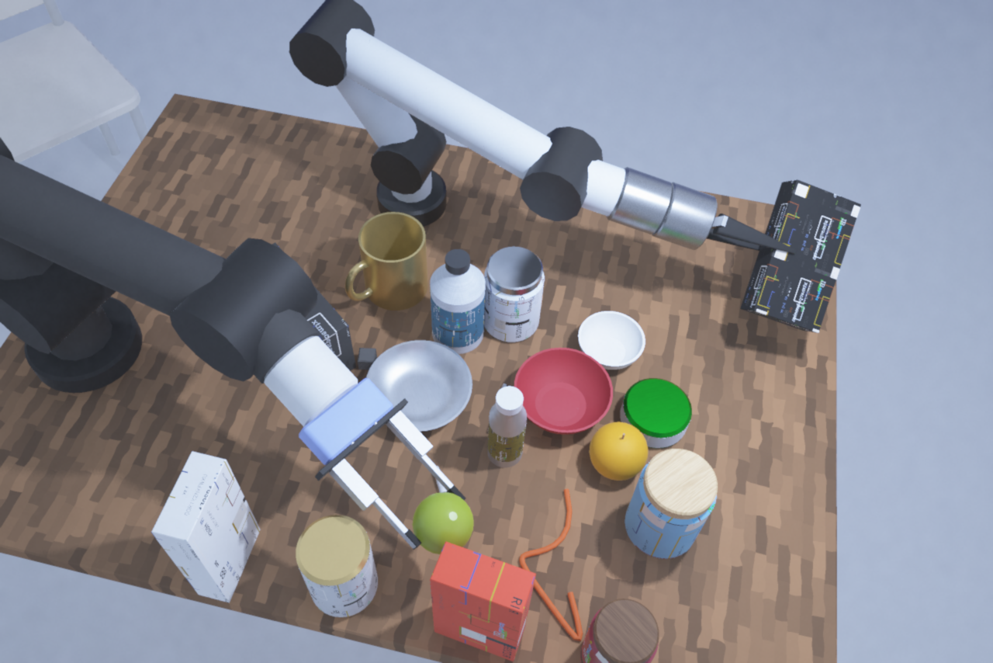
**Could you estimate how far the jar at (671, 503) is from the camera? (Unit: mm) Digits only.**
891

**How far does the box at (480, 600) lie from the point of view of this shot? (Unit: mm) Digits only.**
791

**Checking: how far is the mug at (395, 275) from my camera right now? (Unit: mm) Digits only.**
1114

**What's the distance to pixel (919, 293) from the camera position? (Unit: mm) Digits only.**
2440

**Judge whether pixel (483, 120) lies more than 3000 mm away from the camera. Reply YES or NO.**
NO

